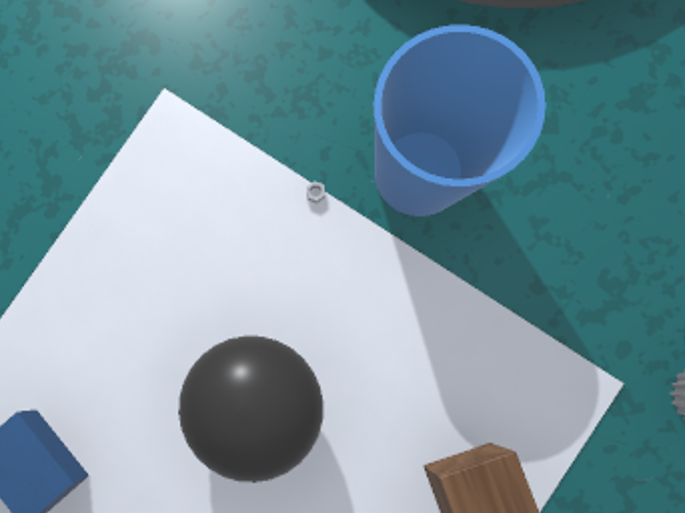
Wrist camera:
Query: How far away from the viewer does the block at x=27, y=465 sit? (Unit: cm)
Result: Around 25.3 centimetres.
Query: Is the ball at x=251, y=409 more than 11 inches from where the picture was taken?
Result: no
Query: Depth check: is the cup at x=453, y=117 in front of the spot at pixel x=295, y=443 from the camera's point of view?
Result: no
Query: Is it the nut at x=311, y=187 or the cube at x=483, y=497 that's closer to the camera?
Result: The cube, it seems.
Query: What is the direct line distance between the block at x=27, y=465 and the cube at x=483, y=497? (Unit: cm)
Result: Straight line: 21.9 centimetres.
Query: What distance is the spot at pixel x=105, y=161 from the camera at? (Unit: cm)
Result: Depth: 31.3 centimetres.
